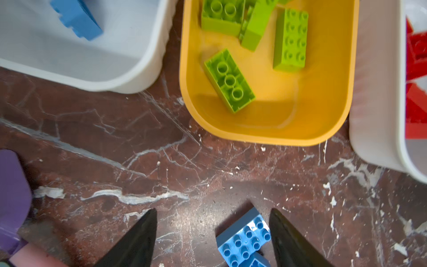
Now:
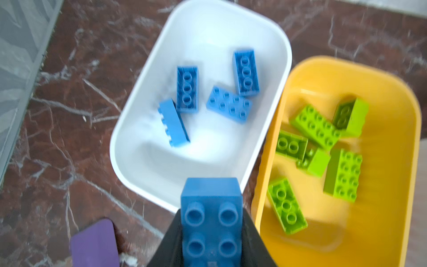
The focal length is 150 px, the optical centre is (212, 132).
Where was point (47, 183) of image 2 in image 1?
out of view
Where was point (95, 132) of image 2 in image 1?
out of view
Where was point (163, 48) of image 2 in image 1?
out of view
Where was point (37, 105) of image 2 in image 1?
out of view
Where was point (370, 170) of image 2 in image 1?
[317, 26]
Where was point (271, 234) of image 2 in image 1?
[220, 122]
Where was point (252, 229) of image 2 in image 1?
on the gripper
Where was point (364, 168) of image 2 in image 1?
[311, 29]
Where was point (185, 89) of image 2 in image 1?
out of view
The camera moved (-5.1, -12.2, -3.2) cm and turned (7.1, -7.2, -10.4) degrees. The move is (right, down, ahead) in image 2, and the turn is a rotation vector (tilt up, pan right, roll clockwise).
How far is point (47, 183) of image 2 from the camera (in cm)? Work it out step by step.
In image 1: out of view, so can't triangulate
Depth ≈ 23.5 cm
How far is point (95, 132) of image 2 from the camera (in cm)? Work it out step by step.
In image 1: out of view, so can't triangulate
Depth ≈ 24.3 cm
